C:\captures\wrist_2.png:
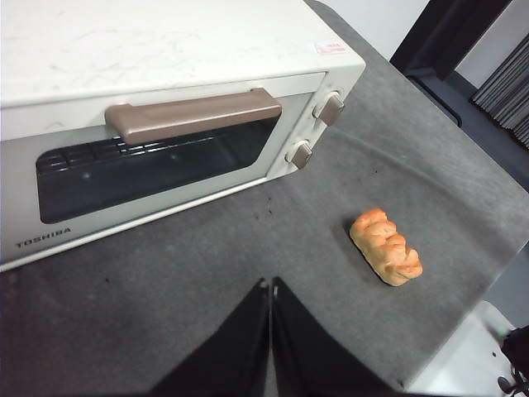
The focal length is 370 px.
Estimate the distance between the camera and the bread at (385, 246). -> 488 mm.
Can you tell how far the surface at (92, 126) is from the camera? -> 242 mm.
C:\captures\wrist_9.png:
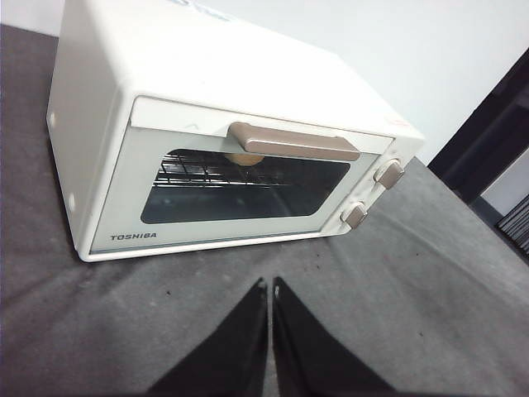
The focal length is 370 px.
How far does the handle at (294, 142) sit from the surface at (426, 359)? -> 361 mm.
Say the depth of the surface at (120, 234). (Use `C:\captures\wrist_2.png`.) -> 397 mm.
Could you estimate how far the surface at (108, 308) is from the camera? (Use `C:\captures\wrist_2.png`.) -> 347 mm.
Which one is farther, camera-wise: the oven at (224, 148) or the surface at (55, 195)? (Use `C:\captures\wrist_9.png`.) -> The surface at (55, 195).
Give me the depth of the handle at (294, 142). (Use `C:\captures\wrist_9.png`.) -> 304 mm.
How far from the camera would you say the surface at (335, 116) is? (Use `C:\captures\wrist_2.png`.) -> 412 mm.
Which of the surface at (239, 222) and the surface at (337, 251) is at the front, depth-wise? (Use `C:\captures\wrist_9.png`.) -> The surface at (239, 222).
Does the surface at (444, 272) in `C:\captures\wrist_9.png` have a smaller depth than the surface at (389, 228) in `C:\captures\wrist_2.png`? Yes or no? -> No.
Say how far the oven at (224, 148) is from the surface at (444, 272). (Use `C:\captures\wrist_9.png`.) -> 529 mm.
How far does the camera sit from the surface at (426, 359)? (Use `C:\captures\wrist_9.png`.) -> 486 mm.
